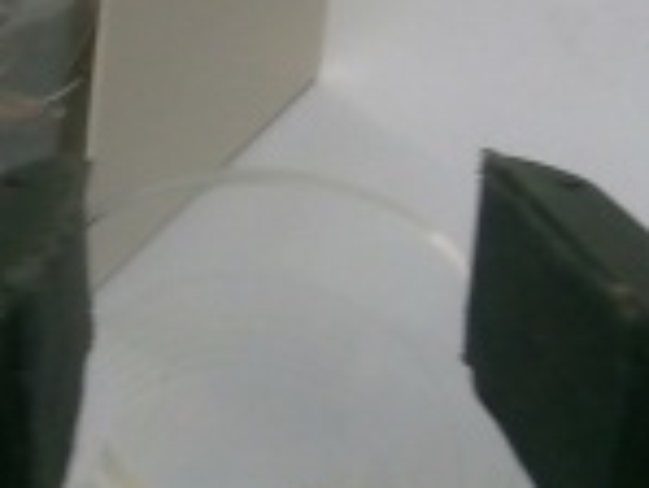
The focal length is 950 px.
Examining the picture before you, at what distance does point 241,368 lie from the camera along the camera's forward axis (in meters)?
0.176

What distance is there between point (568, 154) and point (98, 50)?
0.162 metres

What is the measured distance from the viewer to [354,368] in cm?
16.9

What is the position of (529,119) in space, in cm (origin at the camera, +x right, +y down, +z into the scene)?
(6.5, -4.1, 31.6)

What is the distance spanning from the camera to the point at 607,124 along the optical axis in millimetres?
319

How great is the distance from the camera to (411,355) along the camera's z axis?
0.158 meters

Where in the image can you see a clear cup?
(276, 403)

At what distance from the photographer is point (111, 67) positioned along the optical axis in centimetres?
20.7

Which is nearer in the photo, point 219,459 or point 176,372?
point 176,372

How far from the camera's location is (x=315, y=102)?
312mm

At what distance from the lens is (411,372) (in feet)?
0.525

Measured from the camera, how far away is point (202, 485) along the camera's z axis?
203 mm

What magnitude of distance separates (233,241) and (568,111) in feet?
0.645

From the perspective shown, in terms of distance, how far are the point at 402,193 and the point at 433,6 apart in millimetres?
106

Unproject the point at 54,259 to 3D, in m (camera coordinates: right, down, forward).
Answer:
(-0.024, 0.001, 0.083)

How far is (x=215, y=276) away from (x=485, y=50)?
0.212m
